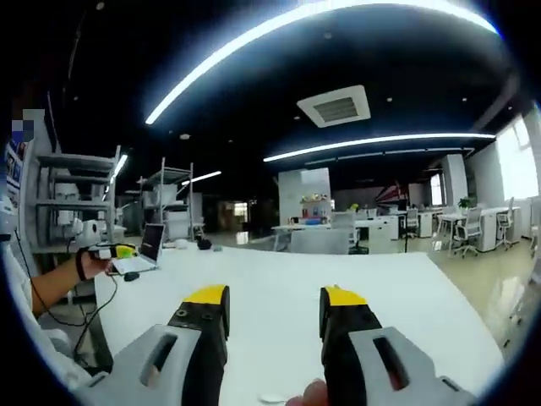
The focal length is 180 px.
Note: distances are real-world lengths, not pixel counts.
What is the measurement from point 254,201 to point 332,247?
4.119m

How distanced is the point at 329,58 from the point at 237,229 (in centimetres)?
466.9

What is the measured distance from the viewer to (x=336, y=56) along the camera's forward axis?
4.699 feet

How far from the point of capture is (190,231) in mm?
2904

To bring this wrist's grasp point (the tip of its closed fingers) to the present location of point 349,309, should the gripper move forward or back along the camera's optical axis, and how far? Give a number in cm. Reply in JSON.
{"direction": "back", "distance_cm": 5.4}

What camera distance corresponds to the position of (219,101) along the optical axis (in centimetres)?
228.5

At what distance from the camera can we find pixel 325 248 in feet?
4.222

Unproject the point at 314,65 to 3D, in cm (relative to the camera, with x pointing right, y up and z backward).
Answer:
(49.2, 167.9, -163.8)

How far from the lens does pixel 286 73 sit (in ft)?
5.911

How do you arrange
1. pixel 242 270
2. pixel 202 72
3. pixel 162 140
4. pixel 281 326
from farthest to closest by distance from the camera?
1. pixel 162 140
2. pixel 202 72
3. pixel 242 270
4. pixel 281 326

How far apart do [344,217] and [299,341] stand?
3005 mm

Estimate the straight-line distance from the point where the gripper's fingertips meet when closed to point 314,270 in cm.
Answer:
78.6

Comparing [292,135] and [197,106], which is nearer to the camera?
[197,106]

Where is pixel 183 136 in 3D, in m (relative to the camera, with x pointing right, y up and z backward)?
(-1.868, 1.404, -3.172)

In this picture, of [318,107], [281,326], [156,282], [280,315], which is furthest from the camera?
[318,107]

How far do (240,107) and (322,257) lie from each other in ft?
8.287

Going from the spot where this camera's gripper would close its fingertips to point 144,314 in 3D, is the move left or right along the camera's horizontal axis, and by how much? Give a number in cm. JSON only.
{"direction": "left", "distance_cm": 41.4}

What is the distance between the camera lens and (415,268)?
595 millimetres

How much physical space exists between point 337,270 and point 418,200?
17.539ft

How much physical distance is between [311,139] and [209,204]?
137.93 inches

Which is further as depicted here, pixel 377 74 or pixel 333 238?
pixel 377 74

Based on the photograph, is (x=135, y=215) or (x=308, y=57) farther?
(x=135, y=215)

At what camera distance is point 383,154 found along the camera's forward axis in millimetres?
4479

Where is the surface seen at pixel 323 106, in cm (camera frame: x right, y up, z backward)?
(71.3, 142.5, -224.3)

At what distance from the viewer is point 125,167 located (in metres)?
3.812

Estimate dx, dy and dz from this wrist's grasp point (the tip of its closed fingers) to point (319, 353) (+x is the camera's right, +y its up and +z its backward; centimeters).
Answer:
(8.4, -25.5, -13.7)

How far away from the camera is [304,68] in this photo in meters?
1.694
